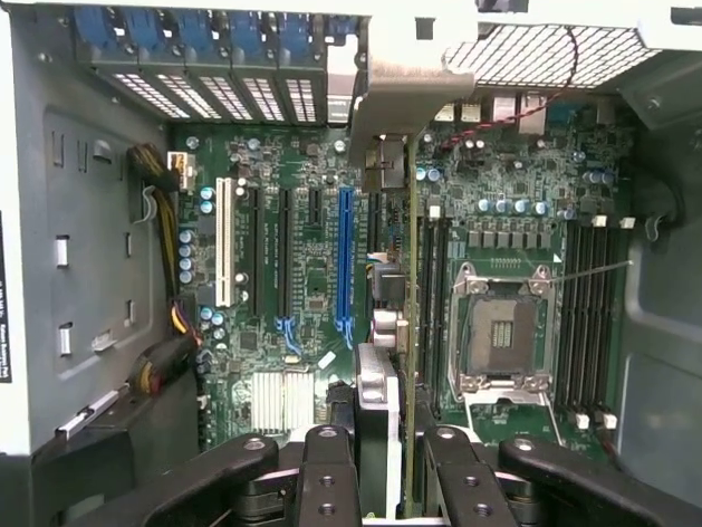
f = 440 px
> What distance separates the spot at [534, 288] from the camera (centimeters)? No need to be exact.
~31 cm
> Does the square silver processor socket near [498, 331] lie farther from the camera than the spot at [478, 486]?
Yes
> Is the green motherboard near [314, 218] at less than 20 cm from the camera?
No
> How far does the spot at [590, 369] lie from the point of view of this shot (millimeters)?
~319 mm
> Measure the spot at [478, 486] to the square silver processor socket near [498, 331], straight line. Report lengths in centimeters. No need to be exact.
~25 cm
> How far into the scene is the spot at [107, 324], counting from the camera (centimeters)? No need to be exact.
~22 cm
